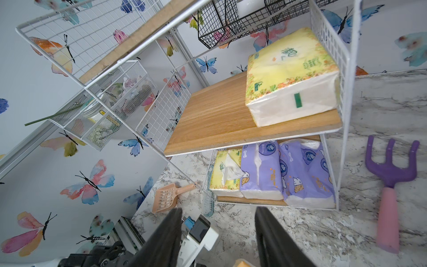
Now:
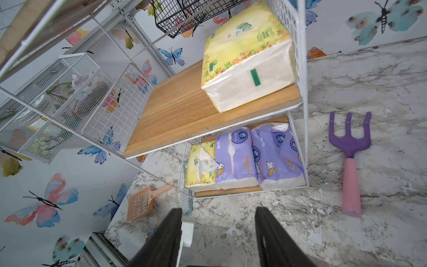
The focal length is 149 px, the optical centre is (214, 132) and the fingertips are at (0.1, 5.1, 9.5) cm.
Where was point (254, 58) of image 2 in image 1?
[300, 84]
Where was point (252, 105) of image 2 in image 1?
[291, 124]
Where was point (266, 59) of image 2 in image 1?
[311, 86]
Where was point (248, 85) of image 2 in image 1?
[290, 106]
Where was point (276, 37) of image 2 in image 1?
[323, 67]
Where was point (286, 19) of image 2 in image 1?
[333, 51]
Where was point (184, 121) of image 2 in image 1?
[222, 130]
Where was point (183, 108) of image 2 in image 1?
[220, 118]
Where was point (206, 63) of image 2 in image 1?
[251, 82]
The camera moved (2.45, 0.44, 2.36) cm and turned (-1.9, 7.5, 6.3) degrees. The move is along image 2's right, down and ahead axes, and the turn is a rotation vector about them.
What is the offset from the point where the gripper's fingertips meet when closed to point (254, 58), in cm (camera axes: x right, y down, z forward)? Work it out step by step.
Same point in image 1: (300, 84)
Lens distortion: small
With the camera's turn undone = (300, 84) rotated by (1.9, -7.5, -6.3) degrees = (271, 74)
Parallax in x = 271 - 254 = 17 px
Pixels from centre = 271 - 214 = 57 px
Depth = (focal length * move right - pixels from centre * move ahead) / parallax = (149 * 2.45 - 57 * 2.36) / 17 = (365.05 - 134.52) / 17 = 230.53 / 17 = 13.6 cm
Right of the camera ~ 3.6 cm
Down from the camera ~ -6.3 cm
From the fingertips = (right, down, depth) - fingertips = (3.6, -6.3, 13.6) - (0.1, 5.1, 9.5) = (3.5, -11.4, 4.1) cm
Between the fingers? no
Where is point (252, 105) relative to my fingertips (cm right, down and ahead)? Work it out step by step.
Same point in image 1: (291, 124)
Lens distortion: small
With the camera's turn undone = (291, 124) rotated by (1.9, -7.5, -6.3) degrees = (266, 113)
Parallax in x = 266 - 252 = 14 px
Pixels from centre = 266 - 214 = 52 px
Depth = (focal length * move right - pixels from centre * move ahead) / parallax = (149 * 2.45 - 52 * 2.36) / 14 = (365.05 - 122.72) / 14 = 242.33 / 14 = 17.3 cm
Right of the camera = (x - centre x) * depth / focal length = (252 - 214) * 17.3 / 149 = 4.4 cm
Down from the camera = (y - centre y) * depth / focal length = (105 - 132) * 17.3 / 149 = -3.1 cm
From the fingertips = (right, down, depth) - fingertips = (4.4, -3.1, 17.3) - (0.1, 5.1, 9.5) = (4.3, -8.2, 7.8) cm
Between the fingers? no
